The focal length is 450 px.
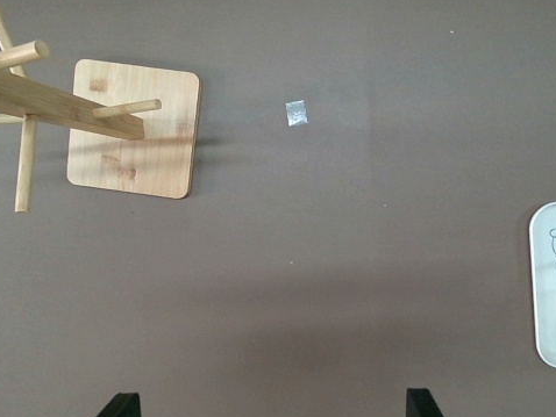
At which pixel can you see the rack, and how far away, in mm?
[133,128], 558 mm

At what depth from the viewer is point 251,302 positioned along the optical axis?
0.593 m

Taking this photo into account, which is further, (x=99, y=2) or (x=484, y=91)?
(x=99, y=2)

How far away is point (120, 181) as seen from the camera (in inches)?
23.48

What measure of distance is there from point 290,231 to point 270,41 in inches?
9.48

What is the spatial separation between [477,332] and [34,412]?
616 mm

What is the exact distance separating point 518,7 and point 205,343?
58.2cm

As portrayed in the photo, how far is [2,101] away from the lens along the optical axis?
0.339 meters

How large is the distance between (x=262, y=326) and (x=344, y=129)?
0.914ft

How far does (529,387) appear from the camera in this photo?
56.2cm

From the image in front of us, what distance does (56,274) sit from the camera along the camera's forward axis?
61.7 cm

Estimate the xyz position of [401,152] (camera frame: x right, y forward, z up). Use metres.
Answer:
(0.157, 0.566, 0.070)

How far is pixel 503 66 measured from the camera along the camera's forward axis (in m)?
0.549

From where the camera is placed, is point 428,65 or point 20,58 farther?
point 428,65

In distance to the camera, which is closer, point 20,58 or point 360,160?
point 20,58

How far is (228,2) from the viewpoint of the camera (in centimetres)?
57.8

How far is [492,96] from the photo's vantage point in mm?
552

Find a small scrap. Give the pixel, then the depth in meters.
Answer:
(297,115), 0.576 meters

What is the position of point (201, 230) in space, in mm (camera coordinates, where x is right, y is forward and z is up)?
(-99, 595, -30)
